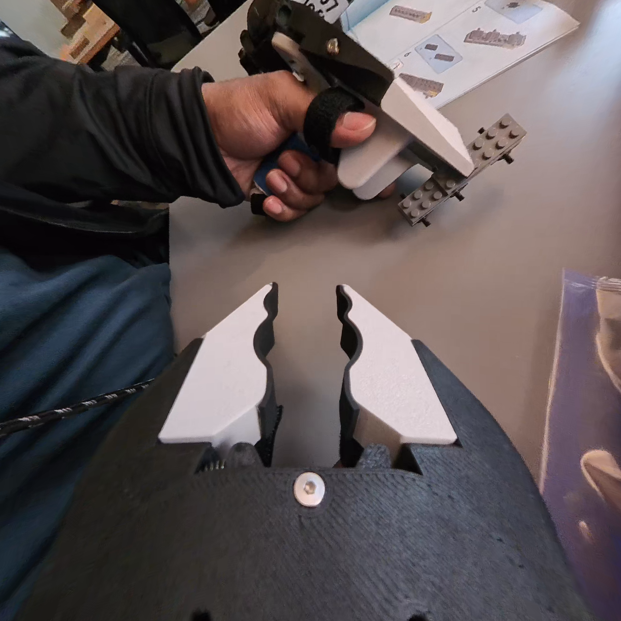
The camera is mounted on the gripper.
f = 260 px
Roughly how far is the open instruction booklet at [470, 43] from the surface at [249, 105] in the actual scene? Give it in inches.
8.1 inches
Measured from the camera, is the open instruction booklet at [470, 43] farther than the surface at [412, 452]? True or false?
true
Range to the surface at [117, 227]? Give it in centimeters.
27.0 centimeters
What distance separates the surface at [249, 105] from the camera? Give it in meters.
0.174 meters
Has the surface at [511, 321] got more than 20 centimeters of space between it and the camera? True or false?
false
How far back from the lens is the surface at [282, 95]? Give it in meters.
0.165 meters
